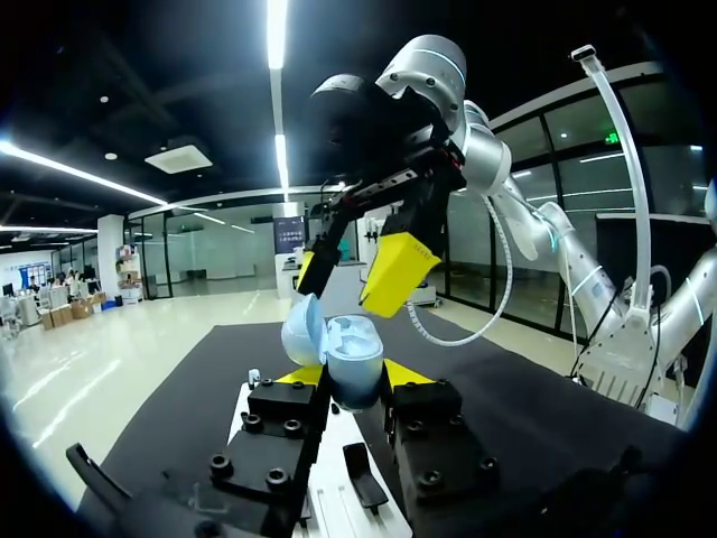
Compute the depth of the pale blue case @ [342, 353] in camera coordinates.
A. 3.9 inches
B. 2.2 inches
Answer: A.
Which is the more distant of the spot at pixel [389, 331] and the spot at pixel [343, 423]?
A. the spot at pixel [389, 331]
B. the spot at pixel [343, 423]
Answer: A.
Which is closest to the camera between the spot at pixel [350, 86] and the spot at pixel [431, 308]?
A. the spot at pixel [350, 86]
B. the spot at pixel [431, 308]
Answer: A.
Which one is deeper in the image, the spot at pixel [279, 360] or the spot at pixel [294, 160]?
A. the spot at pixel [294, 160]
B. the spot at pixel [279, 360]
Answer: A.
Can you tell how far the spot at pixel [517, 102] is from the camera?
A. 43.3 inches
B. 74.1 inches
C. 126.9 inches
Answer: B.
Give the 3D distance separating the pale blue case @ [342, 353] and the spot at pixel [389, 331].
A. 30.4 inches
B. 19.6 inches
Answer: B.
